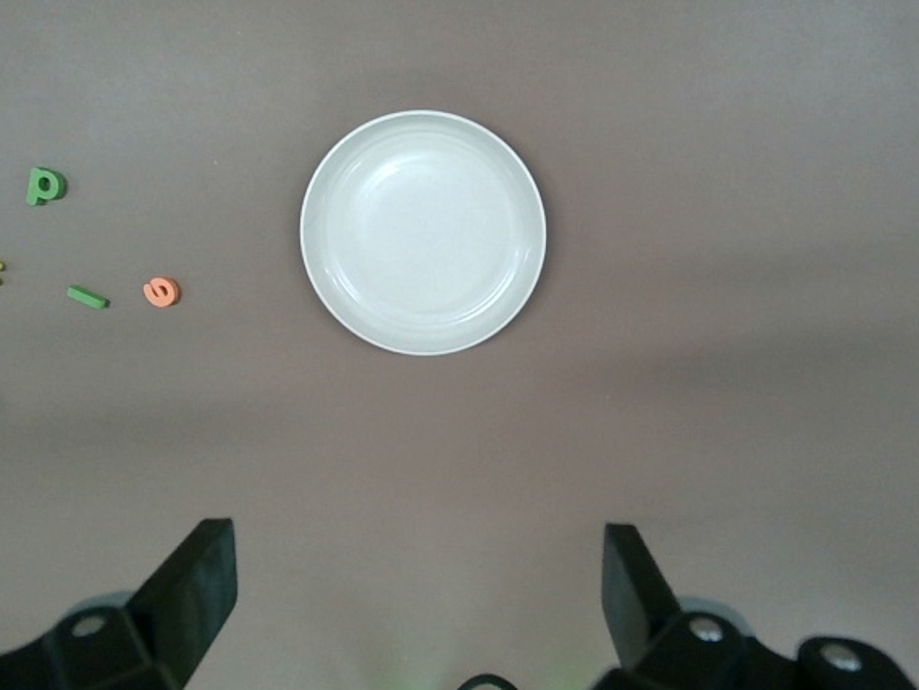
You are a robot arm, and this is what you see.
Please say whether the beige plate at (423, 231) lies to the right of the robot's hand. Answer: No
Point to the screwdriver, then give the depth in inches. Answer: The camera can't see the screwdriver from here.
